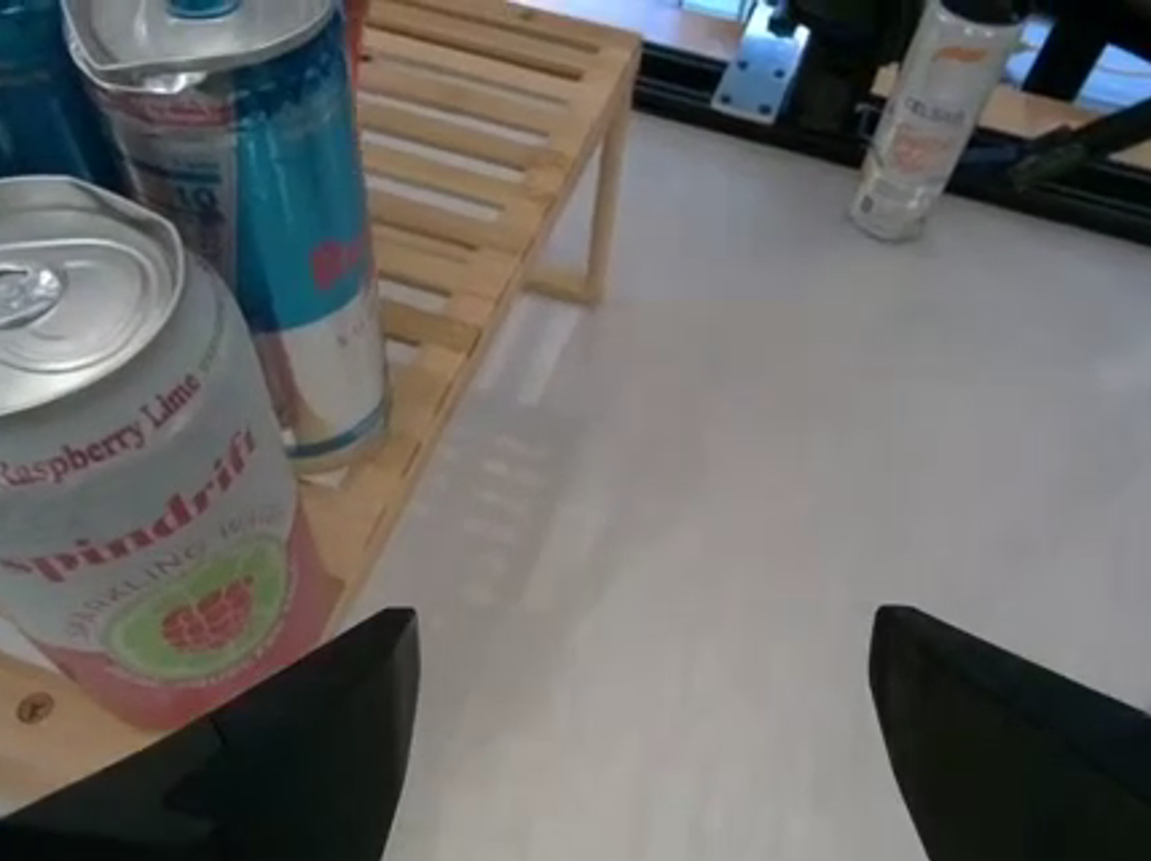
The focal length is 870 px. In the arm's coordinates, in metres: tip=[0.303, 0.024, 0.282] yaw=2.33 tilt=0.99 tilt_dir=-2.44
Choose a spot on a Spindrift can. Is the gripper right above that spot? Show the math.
Spindrift can: pixel (55, 457)
Going straight down, the gripper lands: below the picture
Offset right in the picture ≈ -0.083 m
Offset up in the picture ≈ 0.029 m
Picture right, in the arm's axes = (cos(yaw), sin(yaw)) = (cos(2.33), sin(2.33)) = (-0.688, 0.725)
Picture up, in the arm's axes = (-sin(yaw), cos(yaw)) = (-0.725, -0.688)
Move = offset right × picture right + offset up × picture up = -0.083 × (-0.688, 0.725) + 0.029 × (-0.725, -0.688) = (0.036, -0.080) m
Target = tip + move = (0.303, 0.024) + (0.036, -0.080) = (0.339, -0.056) m
Distance to move = √(0.036² + (-0.080)²) = 0.088 m
Lined up (within 0.02 m)? 0.088 ≥ 0.02, so no
